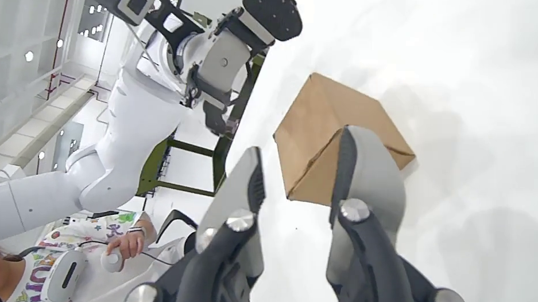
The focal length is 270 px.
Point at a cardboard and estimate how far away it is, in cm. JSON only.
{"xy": [325, 106], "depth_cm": 21.8}
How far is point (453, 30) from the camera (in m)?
0.217
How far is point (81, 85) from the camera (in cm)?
580.7
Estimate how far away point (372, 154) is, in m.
0.099
